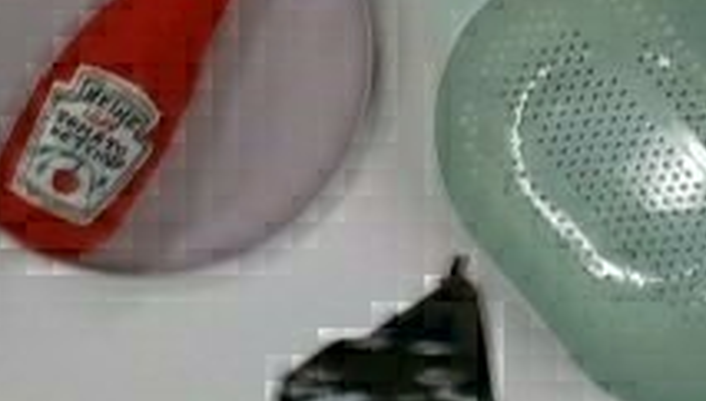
(1) Can you estimate how far pixel (475, 64) is from the strainer at (654, 157)? Answer in a sentence.
Solution: My estimate is 4 inches.
(2) What's the depth of the strainer at (654, 157) in this frame? Answer in a sentence.
Solution: It's roughly 20 inches from the lens.
(3) What's the z-distance of pixel (432, 51) from the camera? Tell me briefly.
Solution: Maybe 22 inches.
(4) How far is pixel (518, 28) located from pixel (432, 51)? Tell me briefly.
Solution: Approximately 3 inches.
(5) From the camera's point of view, is pixel (478, 207) more than 29 inches away?
Solution: no
